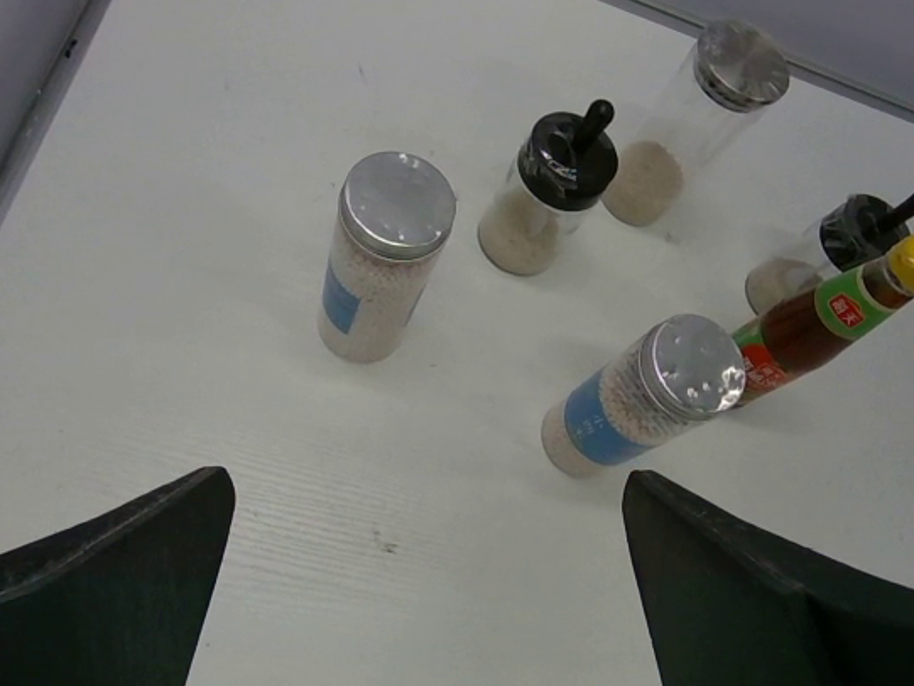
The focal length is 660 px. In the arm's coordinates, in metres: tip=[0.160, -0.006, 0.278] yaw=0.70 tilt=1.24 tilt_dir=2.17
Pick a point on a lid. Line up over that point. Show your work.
Lid: at (397, 203)
Going straight down, the gripper lands at: (321, 580)
Offset right in the picture ~ 0.013 m
Offset up in the picture ~ 0.164 m
Picture right, in the arm's axes = (cos(yaw), sin(yaw)) = (cos(0.70), sin(0.70)) = (0.765, 0.644)
Picture up, in the arm's axes = (-sin(yaw), cos(yaw)) = (-0.644, 0.765)
Move = offset right * picture right + offset up * picture up = 0.013 * (0.765, 0.644) + 0.164 * (-0.644, 0.765) = (-0.096, 0.134) m
Target = tip + move = (0.160, -0.006) + (-0.096, 0.134) = (0.064, 0.128) m
Length of the move = sqrt((-0.096)**2 + 0.134**2) = 0.165 m
Lined up before the move (within 0.02 m)? 0.165 >= 0.02, so no
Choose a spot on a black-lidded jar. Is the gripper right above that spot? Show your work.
Black-lidded jar: at (563, 169)
Going straight down, the gripper lands at: (321, 580)
Offset right in the picture ~ 0.121 m
Offset up in the picture ~ 0.238 m
Picture right, in the arm's axes = (cos(yaw), sin(yaw)) = (cos(0.70), sin(0.70)) = (0.765, 0.644)
Picture up, in the arm's axes = (-sin(yaw), cos(yaw)) = (-0.644, 0.765)
Move = offset right * picture right + offset up * picture up = 0.121 * (0.765, 0.644) + 0.238 * (-0.644, 0.765) = (-0.061, 0.260) m
Target = tip + move = (0.160, -0.006) + (-0.061, 0.260) = (0.099, 0.254) m
Length of the move = sqrt((-0.061)**2 + 0.260**2) = 0.267 m
Lined up (within 0.02 m)? 0.267 >= 0.02, so no
